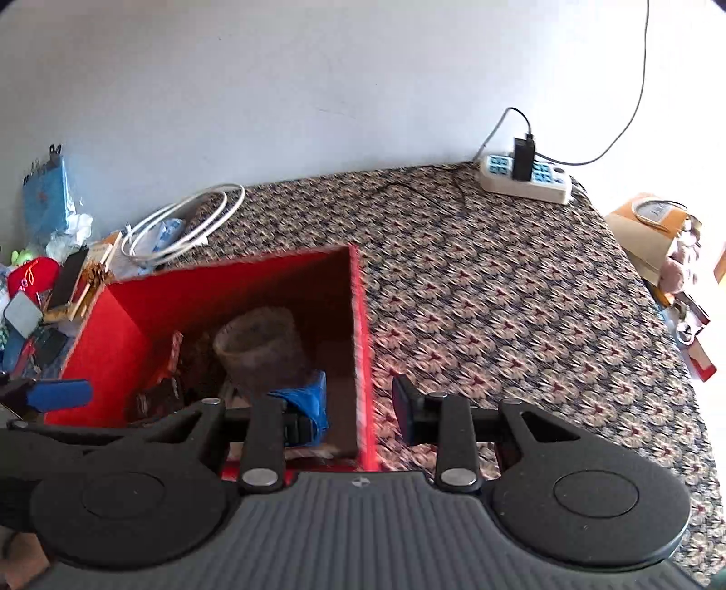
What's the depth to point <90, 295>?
approximately 49.2 centimeters

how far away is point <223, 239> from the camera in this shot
approximately 53.3 centimeters

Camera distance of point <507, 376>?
approximately 32.1 centimeters

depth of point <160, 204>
approximately 68.0 centimeters

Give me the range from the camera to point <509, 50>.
approximately 44.5 centimeters

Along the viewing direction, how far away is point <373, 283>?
approximately 43.1 centimeters

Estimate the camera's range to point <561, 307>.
approximately 36.6 centimeters

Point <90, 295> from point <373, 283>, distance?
approximately 53.6 centimeters

